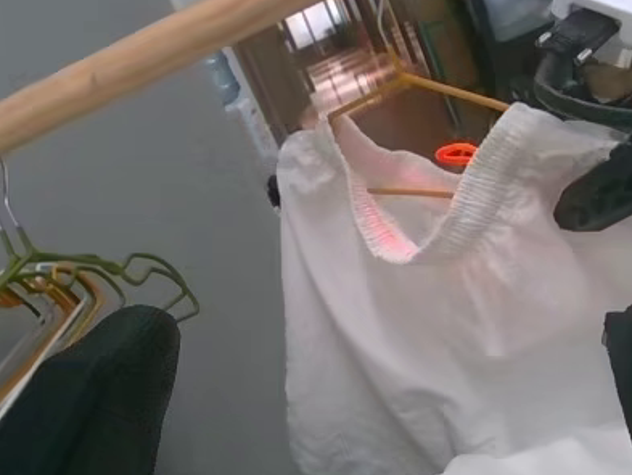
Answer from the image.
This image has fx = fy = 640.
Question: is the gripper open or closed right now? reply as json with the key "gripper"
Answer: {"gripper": "open"}

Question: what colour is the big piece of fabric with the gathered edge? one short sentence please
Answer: it's white.

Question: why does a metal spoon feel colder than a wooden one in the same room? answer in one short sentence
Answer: metal conducts heat away from your hand faster than wood does.

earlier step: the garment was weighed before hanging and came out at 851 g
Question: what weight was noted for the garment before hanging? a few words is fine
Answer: 851 g

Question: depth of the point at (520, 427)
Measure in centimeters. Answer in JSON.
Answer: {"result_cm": 37.9}

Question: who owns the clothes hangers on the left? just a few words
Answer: can't tell from the photo

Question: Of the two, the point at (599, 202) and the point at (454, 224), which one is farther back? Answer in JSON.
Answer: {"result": "point at (454, 224)"}

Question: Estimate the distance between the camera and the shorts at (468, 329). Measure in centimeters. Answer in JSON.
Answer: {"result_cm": 37.5}

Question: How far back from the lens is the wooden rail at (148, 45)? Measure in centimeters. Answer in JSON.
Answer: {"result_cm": 30.6}

